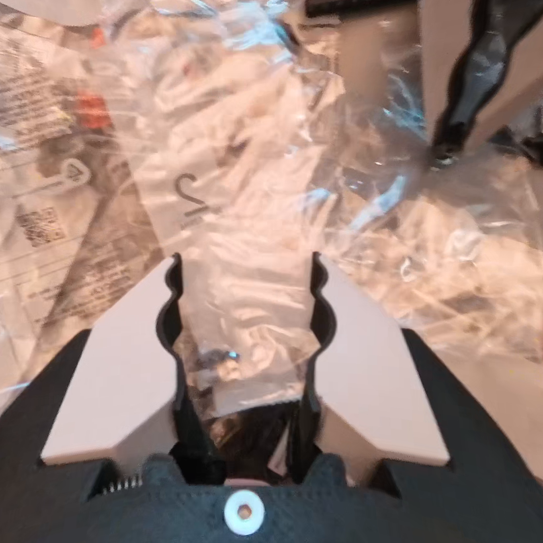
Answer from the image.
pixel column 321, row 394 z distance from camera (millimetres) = 71
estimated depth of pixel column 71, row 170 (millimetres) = 175
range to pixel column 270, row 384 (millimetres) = 158
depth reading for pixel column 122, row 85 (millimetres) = 177
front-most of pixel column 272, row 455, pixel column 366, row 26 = pixel column 272, row 455
